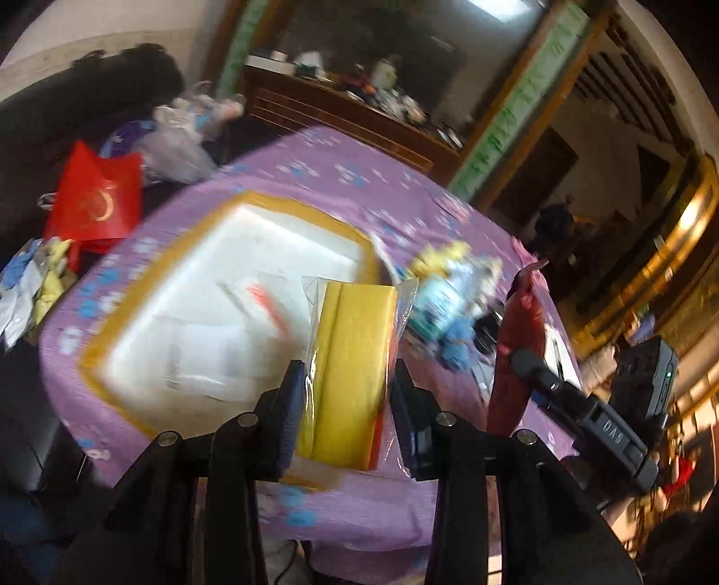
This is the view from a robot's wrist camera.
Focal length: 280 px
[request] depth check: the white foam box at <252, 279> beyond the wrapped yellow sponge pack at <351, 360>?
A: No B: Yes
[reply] B
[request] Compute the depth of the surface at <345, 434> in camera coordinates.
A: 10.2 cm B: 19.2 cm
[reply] A
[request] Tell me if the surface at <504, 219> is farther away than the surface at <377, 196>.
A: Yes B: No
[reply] A
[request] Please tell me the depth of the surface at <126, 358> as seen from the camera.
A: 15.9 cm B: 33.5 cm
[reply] A
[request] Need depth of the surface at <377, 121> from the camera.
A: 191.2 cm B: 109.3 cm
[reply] B
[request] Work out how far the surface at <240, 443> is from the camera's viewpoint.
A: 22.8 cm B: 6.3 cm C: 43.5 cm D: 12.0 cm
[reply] B
